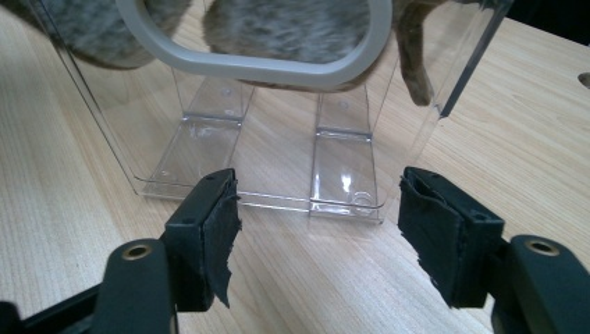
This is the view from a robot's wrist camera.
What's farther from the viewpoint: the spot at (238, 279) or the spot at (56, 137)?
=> The spot at (56, 137)
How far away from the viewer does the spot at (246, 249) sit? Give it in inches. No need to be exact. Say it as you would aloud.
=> Six inches
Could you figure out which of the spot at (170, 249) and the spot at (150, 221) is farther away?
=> The spot at (150, 221)
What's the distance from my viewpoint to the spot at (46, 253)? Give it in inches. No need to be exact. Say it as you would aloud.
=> Six inches
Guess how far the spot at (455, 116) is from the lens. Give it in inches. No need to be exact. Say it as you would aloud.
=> Ten inches
